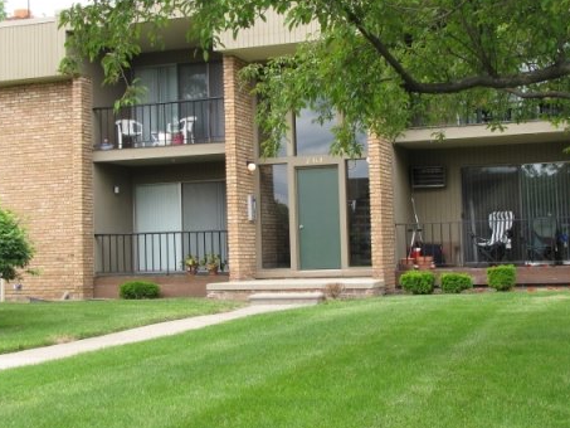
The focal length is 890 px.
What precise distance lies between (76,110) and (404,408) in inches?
535

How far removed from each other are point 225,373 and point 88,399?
4.55ft

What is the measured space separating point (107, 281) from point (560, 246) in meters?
9.05

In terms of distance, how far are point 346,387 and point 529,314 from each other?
5.26m

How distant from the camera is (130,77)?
19.8 metres

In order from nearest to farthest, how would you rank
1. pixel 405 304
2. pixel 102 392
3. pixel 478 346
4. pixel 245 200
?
1. pixel 102 392
2. pixel 478 346
3. pixel 405 304
4. pixel 245 200

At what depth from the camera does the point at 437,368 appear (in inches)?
292

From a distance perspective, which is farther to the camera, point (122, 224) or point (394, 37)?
point (122, 224)

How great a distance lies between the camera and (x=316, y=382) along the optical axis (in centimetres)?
700

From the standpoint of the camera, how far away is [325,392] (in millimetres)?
6564

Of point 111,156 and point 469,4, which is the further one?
point 111,156

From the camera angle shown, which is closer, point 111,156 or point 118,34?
point 118,34

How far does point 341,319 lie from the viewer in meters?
11.6

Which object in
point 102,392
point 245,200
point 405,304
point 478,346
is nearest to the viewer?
point 102,392

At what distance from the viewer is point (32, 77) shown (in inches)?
714

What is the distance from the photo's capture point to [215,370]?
782 cm

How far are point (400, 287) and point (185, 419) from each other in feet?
37.2

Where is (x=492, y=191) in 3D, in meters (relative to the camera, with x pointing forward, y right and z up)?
(17.80, 4.16, 0.44)

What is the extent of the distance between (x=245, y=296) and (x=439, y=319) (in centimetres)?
613

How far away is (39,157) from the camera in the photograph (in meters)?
18.6

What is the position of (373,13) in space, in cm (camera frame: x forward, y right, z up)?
(751, 75, 171)

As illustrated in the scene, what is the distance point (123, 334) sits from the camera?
11.4 m

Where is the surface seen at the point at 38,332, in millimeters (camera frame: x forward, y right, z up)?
(11333, -3128, -1507)
